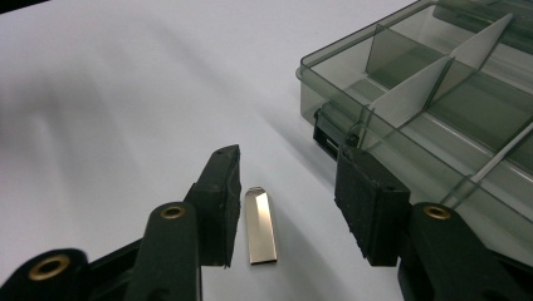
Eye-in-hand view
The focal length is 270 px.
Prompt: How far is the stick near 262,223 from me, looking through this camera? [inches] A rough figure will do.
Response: Somewhere near 5 in.

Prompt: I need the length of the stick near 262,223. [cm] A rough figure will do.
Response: Estimated 4 cm.

